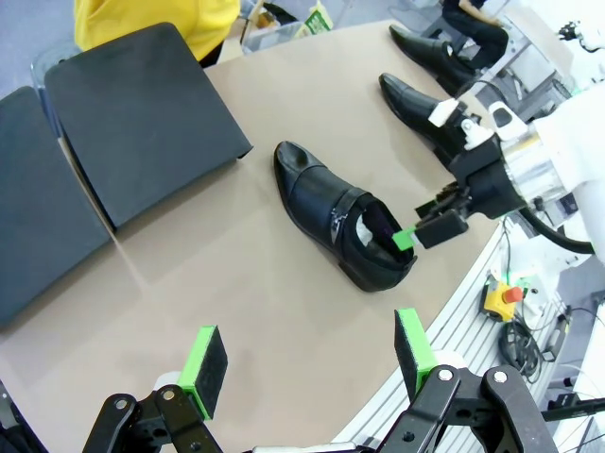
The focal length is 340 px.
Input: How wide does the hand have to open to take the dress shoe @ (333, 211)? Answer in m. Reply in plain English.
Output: The real width of the dress shoe @ (333, 211) is roughly 0.098 meters.
